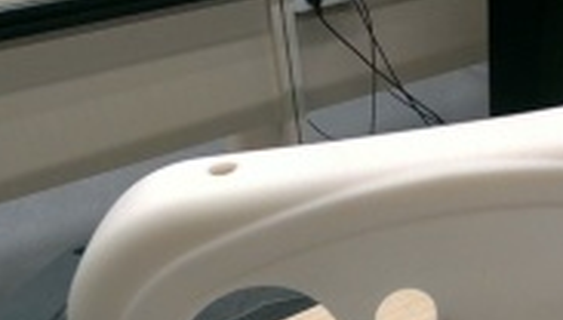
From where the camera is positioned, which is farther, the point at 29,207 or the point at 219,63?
the point at 29,207

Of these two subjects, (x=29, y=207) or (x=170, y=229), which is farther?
(x=29, y=207)

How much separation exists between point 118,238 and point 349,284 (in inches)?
0.93

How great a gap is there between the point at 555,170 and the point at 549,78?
4.925 feet

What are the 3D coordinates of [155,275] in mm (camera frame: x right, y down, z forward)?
(-12, 11, 67)

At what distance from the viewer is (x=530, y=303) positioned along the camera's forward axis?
0.237ft

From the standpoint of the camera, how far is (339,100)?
183.4 cm

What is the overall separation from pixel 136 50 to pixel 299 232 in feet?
5.110

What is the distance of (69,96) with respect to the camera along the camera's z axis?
5.042 ft

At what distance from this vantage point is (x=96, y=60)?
5.051 ft

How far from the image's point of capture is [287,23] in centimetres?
167.7

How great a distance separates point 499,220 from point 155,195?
0.035m

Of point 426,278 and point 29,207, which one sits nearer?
point 426,278

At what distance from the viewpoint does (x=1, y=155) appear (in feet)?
4.950

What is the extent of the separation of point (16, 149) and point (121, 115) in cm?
23.1

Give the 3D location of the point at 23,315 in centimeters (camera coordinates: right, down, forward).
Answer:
(-2.8, 1.7, 7.6)

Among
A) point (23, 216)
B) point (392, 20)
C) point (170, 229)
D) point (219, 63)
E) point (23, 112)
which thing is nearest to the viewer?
point (170, 229)

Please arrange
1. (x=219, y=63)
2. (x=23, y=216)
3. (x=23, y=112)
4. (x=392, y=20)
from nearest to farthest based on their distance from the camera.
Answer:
(x=23, y=112) < (x=219, y=63) < (x=392, y=20) < (x=23, y=216)

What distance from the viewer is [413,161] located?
67 mm

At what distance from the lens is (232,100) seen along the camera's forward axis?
1716mm

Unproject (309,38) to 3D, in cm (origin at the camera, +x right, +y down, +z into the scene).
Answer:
(7.7, -30.4, 172.6)

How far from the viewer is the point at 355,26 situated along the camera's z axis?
173.8cm

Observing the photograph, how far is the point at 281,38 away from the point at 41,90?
559 millimetres
